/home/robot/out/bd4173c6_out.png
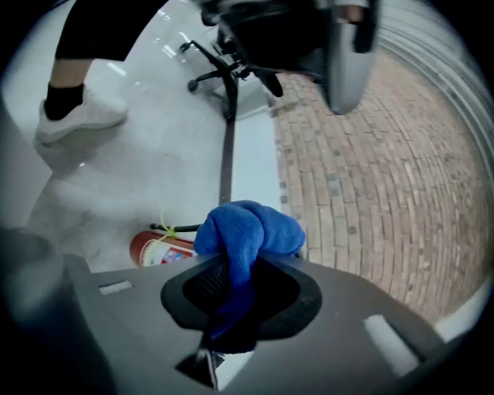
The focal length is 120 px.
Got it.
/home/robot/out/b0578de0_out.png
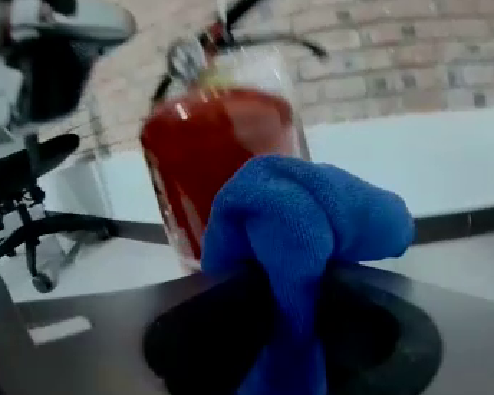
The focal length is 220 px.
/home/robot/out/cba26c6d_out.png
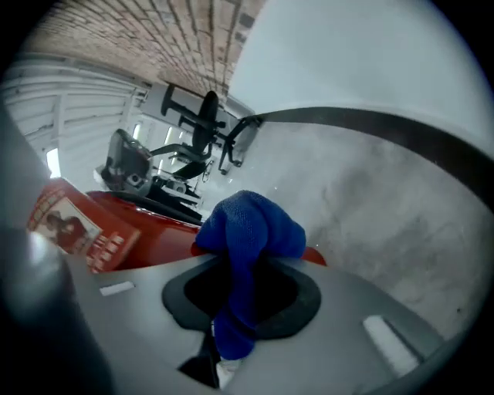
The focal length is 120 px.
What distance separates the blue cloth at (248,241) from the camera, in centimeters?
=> ~8.7 centimetres
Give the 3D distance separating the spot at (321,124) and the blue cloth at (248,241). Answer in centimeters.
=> ~42.0 centimetres
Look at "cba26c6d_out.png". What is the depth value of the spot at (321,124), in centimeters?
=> ~30.7 centimetres
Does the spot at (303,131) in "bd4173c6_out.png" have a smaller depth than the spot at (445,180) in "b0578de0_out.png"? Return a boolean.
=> False
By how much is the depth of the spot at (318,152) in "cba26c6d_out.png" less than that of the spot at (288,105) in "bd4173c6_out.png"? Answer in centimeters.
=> 35.8 centimetres
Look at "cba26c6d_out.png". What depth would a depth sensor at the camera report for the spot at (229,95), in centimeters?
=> ~68.6 centimetres
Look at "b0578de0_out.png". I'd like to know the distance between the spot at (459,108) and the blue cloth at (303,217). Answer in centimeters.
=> ~55.8 centimetres
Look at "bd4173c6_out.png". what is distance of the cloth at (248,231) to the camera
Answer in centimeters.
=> ~9.1 centimetres
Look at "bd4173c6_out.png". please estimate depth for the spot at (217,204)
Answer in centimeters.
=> ~62.7 centimetres
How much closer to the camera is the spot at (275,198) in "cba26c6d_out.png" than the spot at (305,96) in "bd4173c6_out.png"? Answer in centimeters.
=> 19.3 centimetres
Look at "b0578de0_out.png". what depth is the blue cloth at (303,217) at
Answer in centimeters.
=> ~8.9 centimetres
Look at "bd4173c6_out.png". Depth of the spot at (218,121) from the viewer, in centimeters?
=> ~72.0 centimetres
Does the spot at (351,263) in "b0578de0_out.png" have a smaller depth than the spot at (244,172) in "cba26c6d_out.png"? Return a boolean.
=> True
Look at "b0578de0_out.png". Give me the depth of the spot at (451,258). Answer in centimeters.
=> ~36.2 centimetres
